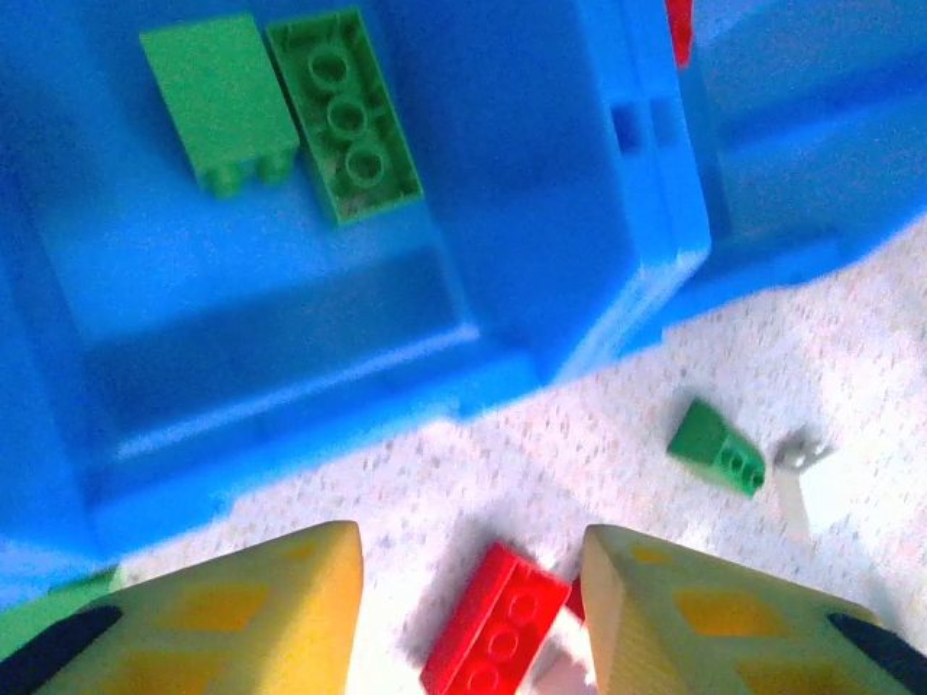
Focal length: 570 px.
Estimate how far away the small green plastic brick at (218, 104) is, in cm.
16.1
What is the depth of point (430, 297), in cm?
21.9
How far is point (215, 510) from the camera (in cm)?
14.8
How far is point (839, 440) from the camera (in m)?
0.32
